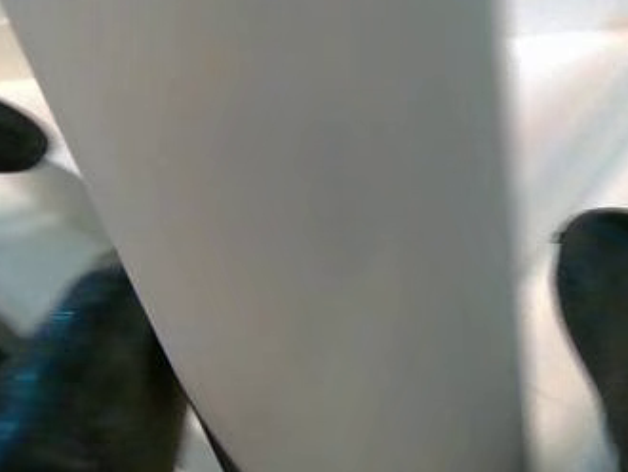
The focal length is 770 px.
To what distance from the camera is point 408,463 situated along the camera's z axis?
0.232 ft

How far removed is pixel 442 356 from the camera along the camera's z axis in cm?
6.6

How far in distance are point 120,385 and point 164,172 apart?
0.86 inches

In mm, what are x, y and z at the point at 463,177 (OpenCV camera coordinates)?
(12, -5, 61)

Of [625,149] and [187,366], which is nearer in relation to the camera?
[187,366]

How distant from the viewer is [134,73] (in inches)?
2.19

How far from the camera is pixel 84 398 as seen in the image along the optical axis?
6.7 centimetres

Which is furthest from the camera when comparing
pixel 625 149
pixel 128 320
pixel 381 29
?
pixel 625 149

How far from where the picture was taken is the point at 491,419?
2.87 inches

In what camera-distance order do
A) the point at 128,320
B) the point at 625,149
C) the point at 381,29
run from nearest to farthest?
1. the point at 381,29
2. the point at 128,320
3. the point at 625,149

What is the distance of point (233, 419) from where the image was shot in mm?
72

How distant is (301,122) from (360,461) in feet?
0.106

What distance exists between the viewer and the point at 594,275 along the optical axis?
0.285ft

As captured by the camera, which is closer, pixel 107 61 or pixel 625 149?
pixel 107 61

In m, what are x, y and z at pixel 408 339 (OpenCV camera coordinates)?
(0.008, 0.008, 0.064)

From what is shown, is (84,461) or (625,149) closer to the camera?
(84,461)

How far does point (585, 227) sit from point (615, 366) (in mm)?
20

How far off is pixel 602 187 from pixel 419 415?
0.170 metres

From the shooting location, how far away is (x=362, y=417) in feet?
0.222

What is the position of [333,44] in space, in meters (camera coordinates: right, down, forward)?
(0.001, -0.013, 0.053)

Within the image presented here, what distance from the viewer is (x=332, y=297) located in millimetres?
61

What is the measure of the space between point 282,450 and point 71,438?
1.9 cm

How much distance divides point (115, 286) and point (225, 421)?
17mm
